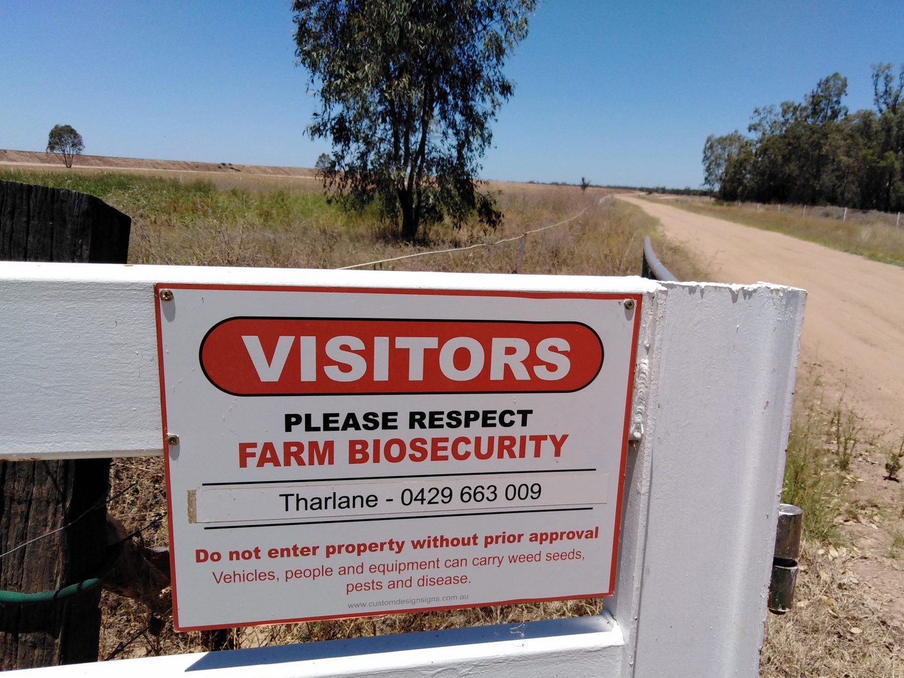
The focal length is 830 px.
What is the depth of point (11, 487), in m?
1.04
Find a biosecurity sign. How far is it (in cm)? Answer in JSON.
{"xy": [389, 449], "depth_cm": 96.3}
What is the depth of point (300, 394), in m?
0.93
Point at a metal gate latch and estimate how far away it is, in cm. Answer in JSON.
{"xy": [785, 559], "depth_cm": 114.2}
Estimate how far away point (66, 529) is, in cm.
105.7
